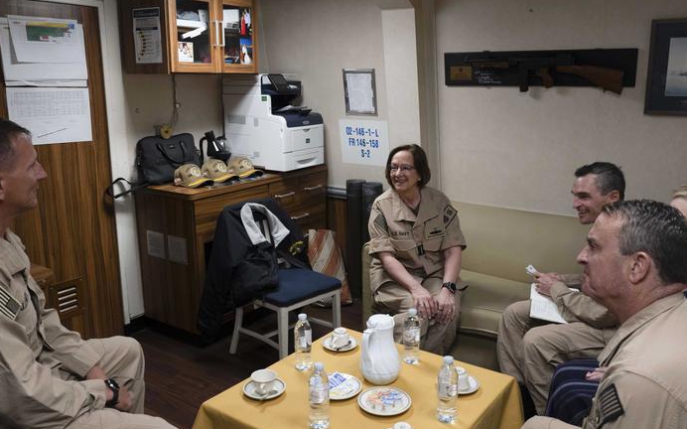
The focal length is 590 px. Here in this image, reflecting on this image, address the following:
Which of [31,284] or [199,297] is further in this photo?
[199,297]

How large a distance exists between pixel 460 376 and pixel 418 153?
1.43 meters

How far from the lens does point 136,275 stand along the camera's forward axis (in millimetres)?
3902

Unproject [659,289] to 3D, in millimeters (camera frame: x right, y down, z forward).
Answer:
(744, 176, 1396)

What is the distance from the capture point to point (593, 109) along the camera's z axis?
3.42 meters

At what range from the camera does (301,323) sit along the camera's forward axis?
2.25 meters

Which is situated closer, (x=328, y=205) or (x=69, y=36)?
(x=69, y=36)

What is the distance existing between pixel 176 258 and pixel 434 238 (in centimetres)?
160

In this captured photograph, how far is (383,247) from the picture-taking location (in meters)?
3.14

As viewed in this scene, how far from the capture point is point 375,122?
13.7ft

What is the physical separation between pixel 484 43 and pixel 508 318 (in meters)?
1.78

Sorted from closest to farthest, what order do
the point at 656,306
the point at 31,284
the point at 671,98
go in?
the point at 656,306 < the point at 31,284 < the point at 671,98

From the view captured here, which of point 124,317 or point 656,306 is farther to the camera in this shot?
point 124,317

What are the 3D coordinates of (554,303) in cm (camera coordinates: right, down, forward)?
(96, 41, 271)

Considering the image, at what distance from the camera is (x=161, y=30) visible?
11.2ft

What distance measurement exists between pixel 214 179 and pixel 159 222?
17.3 inches

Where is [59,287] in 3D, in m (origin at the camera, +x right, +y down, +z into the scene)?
(-1.67, 0.43, 3.47)

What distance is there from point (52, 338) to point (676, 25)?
328 centimetres

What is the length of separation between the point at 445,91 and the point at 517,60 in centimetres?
53

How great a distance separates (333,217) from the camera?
4.48 meters

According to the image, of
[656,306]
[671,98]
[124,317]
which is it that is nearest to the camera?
[656,306]

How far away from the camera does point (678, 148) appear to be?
323cm

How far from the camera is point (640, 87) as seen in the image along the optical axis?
10.7 ft
